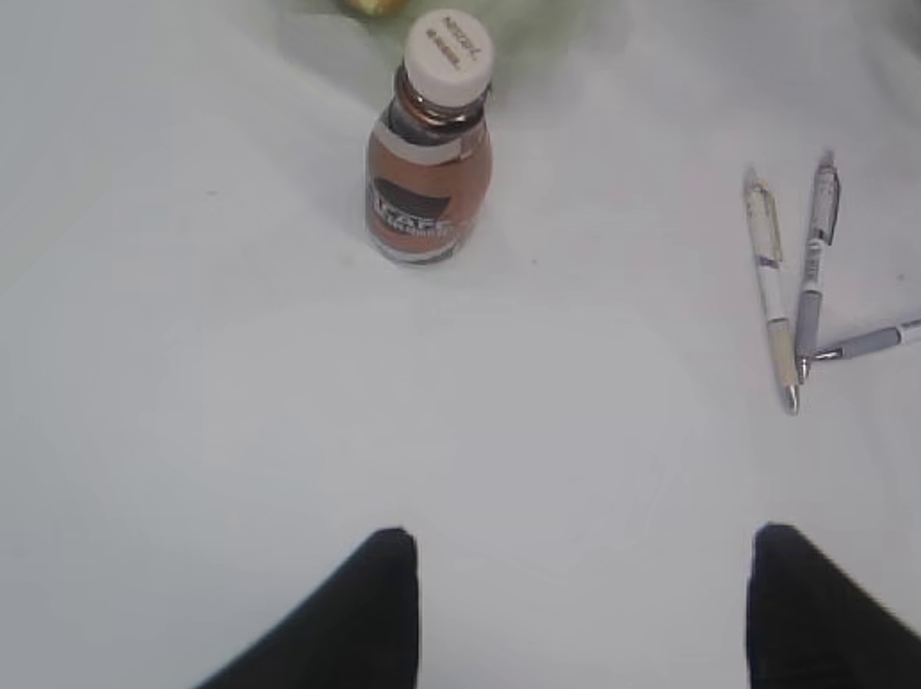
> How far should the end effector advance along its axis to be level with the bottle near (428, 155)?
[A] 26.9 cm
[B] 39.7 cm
A
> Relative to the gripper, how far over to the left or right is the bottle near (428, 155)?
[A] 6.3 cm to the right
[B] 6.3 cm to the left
B
